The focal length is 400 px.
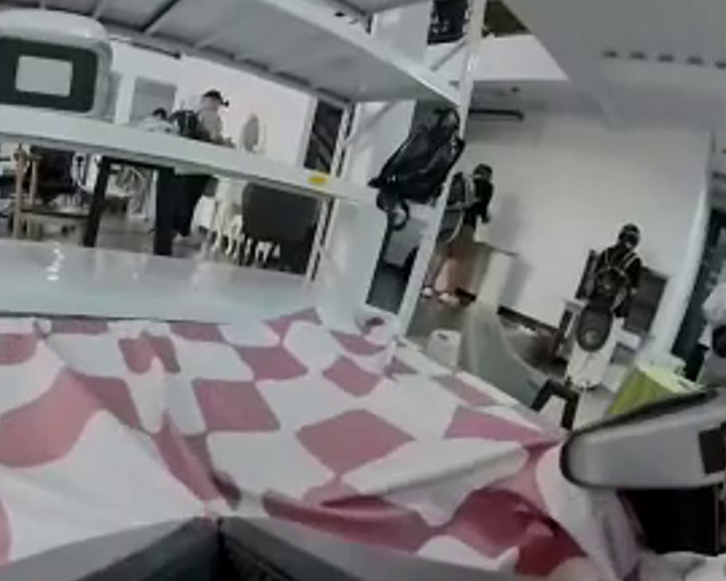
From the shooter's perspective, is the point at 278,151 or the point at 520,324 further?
the point at 520,324

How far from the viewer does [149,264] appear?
1257 millimetres

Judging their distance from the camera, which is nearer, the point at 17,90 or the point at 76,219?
the point at 17,90

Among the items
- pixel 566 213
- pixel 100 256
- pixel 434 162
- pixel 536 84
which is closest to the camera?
pixel 100 256

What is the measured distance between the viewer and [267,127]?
436.6 centimetres

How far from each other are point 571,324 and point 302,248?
3455 millimetres

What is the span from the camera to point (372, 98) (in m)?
1.720

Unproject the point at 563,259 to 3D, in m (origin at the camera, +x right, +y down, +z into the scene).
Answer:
(2.330, -0.366, 4.878)

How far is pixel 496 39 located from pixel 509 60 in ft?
1.015

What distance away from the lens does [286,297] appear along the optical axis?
1.385 meters

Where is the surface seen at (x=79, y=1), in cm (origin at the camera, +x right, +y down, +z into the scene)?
(-77.2, -92.6, 89.6)

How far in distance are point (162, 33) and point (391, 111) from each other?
40.77 inches

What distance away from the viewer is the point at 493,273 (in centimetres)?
534.1

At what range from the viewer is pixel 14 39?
22.49 inches

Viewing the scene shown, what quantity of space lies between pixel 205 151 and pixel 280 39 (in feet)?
1.868

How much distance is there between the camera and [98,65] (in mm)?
721

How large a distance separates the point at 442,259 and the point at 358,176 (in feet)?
11.428

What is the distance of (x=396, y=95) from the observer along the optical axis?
1596 mm

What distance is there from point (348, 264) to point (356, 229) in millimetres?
167

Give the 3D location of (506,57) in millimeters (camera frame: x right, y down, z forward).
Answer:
(1636, -2418, 4235)

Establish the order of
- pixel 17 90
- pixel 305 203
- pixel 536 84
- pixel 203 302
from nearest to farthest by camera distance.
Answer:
pixel 17 90
pixel 203 302
pixel 305 203
pixel 536 84

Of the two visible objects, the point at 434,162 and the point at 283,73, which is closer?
the point at 434,162

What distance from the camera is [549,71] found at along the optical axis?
3.969 meters
